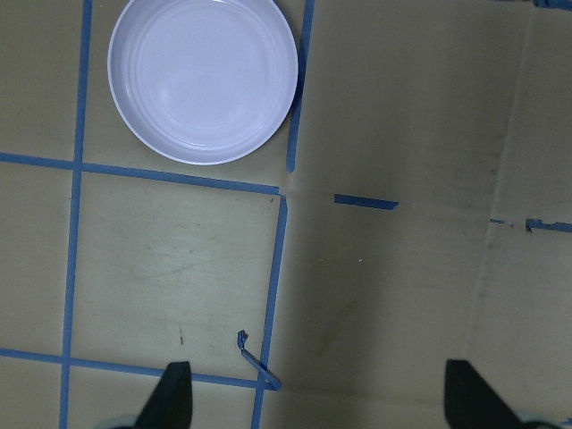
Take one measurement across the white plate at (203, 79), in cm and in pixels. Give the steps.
Physical size ≈ 19.8 cm
Edge pixels: (108, 82), (297, 82)
Apparent size = 297 - 108 = 189 px
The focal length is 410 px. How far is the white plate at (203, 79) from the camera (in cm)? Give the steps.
Depth = focal length × physical size / apparent size = 410 × 19.8 / 189 = 43.0 cm
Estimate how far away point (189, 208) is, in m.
0.48
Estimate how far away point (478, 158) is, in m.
0.47
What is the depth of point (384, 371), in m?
0.51
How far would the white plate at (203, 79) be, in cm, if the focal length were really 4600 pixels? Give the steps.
Depth = focal length × physical size / apparent size = 4600 × 19.8 / 189 = 481.9 cm
